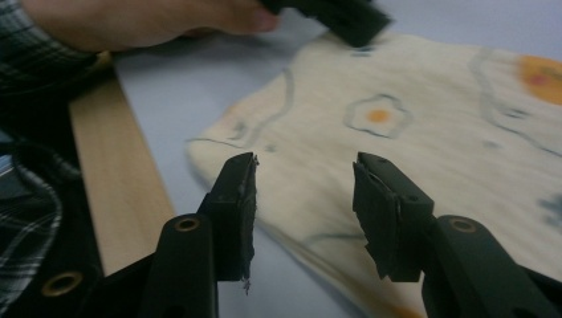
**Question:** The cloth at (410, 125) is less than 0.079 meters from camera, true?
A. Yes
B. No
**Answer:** B

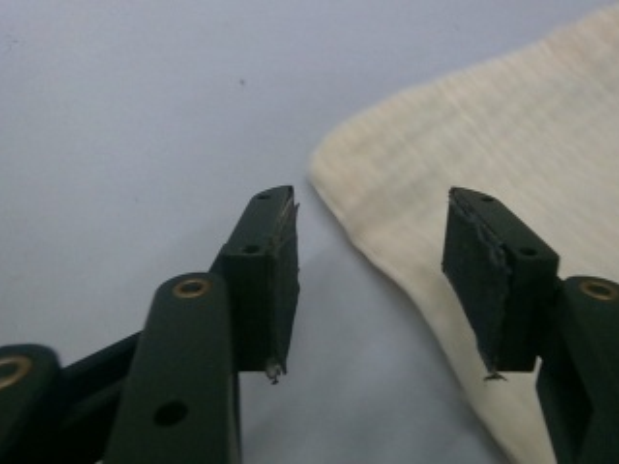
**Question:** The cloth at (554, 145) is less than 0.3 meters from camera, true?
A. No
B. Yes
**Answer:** B

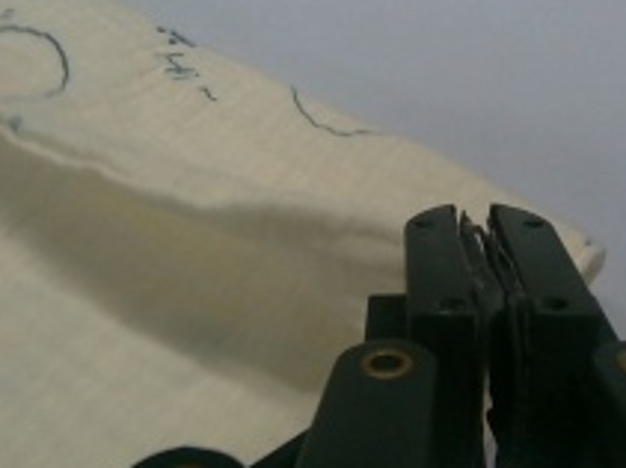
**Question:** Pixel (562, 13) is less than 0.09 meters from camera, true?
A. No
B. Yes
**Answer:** A

